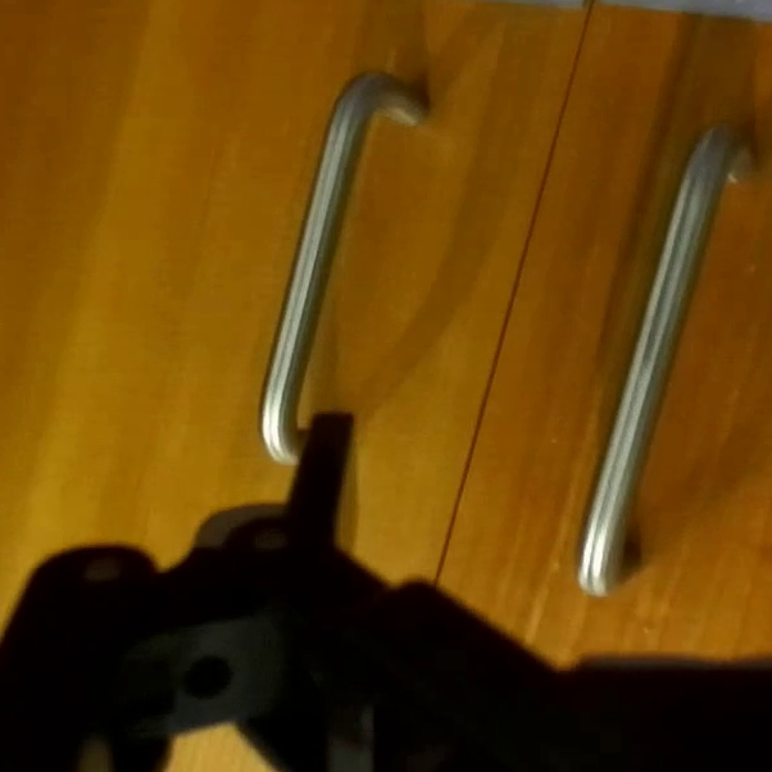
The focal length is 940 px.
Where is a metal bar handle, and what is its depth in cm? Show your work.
Position in the image: (662, 353)
Edges: (596, 595), (725, 128)
Apparent size = √((725 − 596)² + (595 − 128)²) = 484 px
Real size ≈ 10.0 cm
Distance from the camera = focal length × real size / apparent size = 940 × 10.0 / 484 = 19.4 cm
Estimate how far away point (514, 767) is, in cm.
7.4
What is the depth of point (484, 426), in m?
0.24
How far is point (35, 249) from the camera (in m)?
0.32
